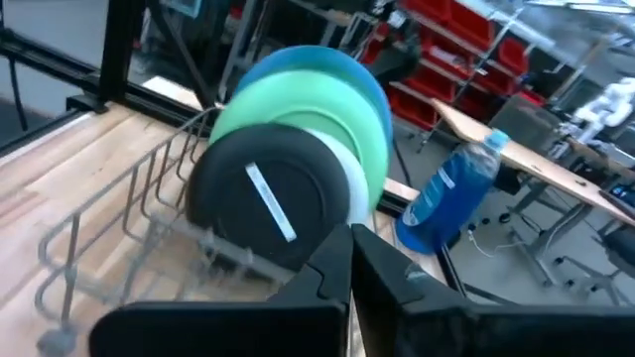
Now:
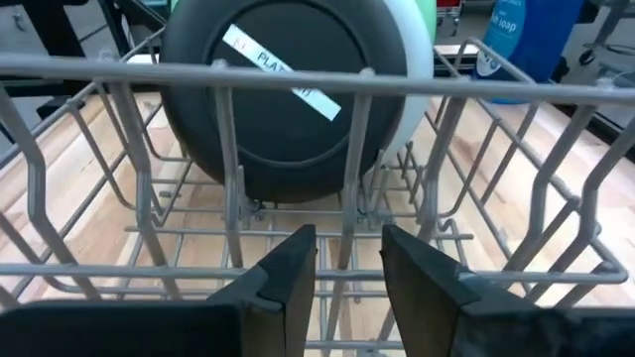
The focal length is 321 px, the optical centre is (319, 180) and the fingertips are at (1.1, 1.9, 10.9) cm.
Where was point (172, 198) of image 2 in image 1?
[157, 238]
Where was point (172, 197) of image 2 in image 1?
[157, 237]
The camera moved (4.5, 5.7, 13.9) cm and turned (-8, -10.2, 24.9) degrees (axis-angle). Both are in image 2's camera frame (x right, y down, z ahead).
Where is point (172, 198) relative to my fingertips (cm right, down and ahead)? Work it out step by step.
In image 1: (157, 238)
Lens distortion: small
Corrected for the turn = (157, 238) rotated by (8, 10.2, -24.9) degrees = (251, 237)
Disparity in x = 251 - 172 = 79 px
Pixels from centre = 251 - 319 = -68 px
Depth = (focal length * move right - pixels from centre * move ahead) / disparity = (321 * 4.5 - (-68) * 13.9) / 79 = (1444.5 - (-945.2)) / 79 = 2389.7 / 79 = 30.2 cm
Right of the camera = (x - centre x) * depth / focal length = (172 - 319) * 30.2 / 321 = -13.8 cm
Down from the camera = (y - centre y) * depth / focal length = (198 - 180) * 30.2 / 321 = 1.7 cm
Offset = (right, down, depth) - fingertips = (-13.8, 1.7, 30.2) - (1.1, 1.9, 10.9) = (-14.9, -0.2, 19.3) cm
If I closed now, would that point be between the fingertips? no
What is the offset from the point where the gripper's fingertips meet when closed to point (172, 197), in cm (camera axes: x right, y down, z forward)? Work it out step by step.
In image 1: (157, 237)
Lens distortion: small
Corrected for the turn = (157, 237) rotated by (8, 10.2, -24.9) degrees = (251, 236)
Disparity in x = 251 - 172 = 79 px
Pixels from centre = 251 - 319 = -68 px
Depth = (focal length * move right - pixels from centre * move ahead) / disparity = (321 * 4.5 - (-68) * 13.9) / 79 = (1444.5 - (-945.2)) / 79 = 2389.7 / 79 = 30.2 cm
Right of the camera = (x - centre x) * depth / focal length = (172 - 319) * 30.2 / 321 = -13.8 cm
Down from the camera = (y - centre y) * depth / focal length = (197 - 180) * 30.2 / 321 = 1.6 cm
Offset = (right, down, depth) - fingertips = (-13.8, 1.6, 30.2) - (1.1, 1.9, 10.9) = (-14.9, -0.3, 19.3) cm
If I closed now, would that point be between the fingertips? no
